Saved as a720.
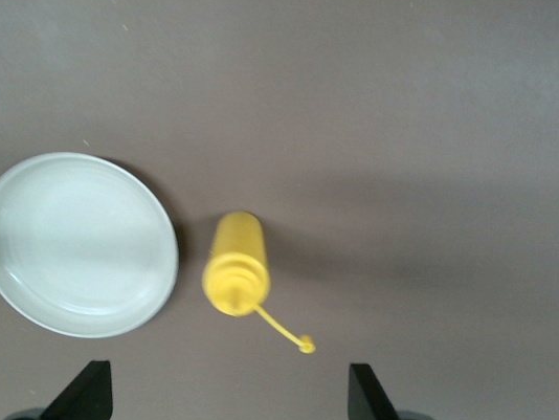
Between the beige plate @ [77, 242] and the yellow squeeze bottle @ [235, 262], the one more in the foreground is the yellow squeeze bottle.
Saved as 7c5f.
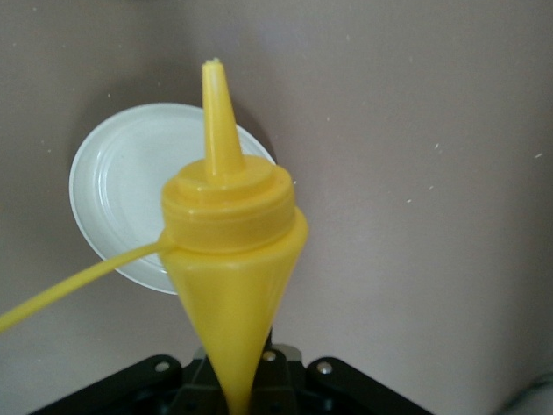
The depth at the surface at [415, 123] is 293 mm.
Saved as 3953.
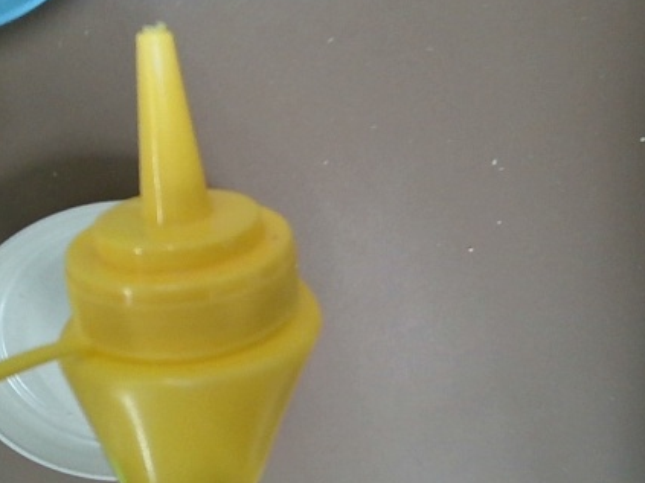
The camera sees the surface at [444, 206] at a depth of 375 mm.
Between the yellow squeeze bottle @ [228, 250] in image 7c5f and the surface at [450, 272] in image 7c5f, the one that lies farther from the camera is the surface at [450, 272] in image 7c5f.
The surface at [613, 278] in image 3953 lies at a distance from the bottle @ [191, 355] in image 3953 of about 394 mm.
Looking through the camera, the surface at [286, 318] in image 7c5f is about 394 mm away.
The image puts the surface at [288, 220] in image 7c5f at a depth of 341 mm.
